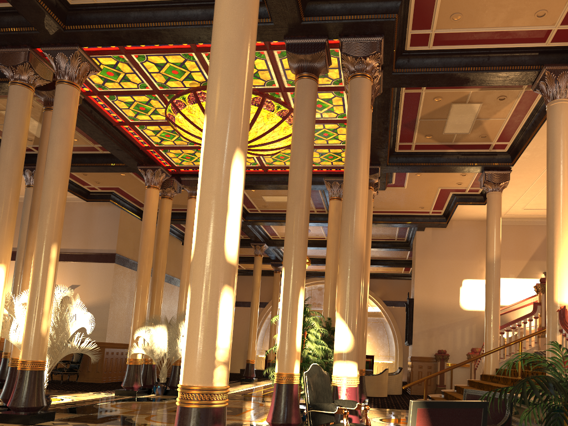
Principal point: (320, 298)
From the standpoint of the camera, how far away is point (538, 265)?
1681 centimetres

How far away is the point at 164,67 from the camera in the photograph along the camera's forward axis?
8.65 metres

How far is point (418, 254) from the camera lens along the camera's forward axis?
17552mm

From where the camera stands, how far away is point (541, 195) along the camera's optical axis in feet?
47.9

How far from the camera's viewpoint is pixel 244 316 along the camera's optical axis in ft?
96.7

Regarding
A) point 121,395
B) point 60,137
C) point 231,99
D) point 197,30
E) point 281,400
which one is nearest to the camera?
point 231,99

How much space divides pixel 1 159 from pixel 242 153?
6.13 metres

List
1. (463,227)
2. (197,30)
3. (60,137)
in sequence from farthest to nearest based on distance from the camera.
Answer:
(463,227) > (60,137) > (197,30)

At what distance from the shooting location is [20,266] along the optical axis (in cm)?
1269

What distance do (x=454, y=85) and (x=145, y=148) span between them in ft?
25.3

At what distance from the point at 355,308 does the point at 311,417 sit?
2.15 meters

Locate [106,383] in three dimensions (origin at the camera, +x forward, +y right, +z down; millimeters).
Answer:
(15751, -6991, 2764)

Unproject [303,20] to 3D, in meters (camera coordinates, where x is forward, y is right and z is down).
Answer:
(6.90, -0.32, -3.98)

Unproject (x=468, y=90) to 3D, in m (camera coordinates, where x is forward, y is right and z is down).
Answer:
(8.92, 2.66, -3.86)

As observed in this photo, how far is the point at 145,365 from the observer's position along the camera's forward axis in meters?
12.8

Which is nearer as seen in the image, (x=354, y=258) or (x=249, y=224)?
(x=354, y=258)

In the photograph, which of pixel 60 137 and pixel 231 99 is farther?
pixel 60 137

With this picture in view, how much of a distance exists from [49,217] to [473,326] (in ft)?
45.0

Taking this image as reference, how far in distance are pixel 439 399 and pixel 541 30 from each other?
7.39m

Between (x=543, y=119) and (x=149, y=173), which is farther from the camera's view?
(x=149, y=173)

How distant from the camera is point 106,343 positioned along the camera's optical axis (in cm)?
1597

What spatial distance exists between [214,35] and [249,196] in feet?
39.1

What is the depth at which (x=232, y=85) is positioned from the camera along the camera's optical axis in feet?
12.0
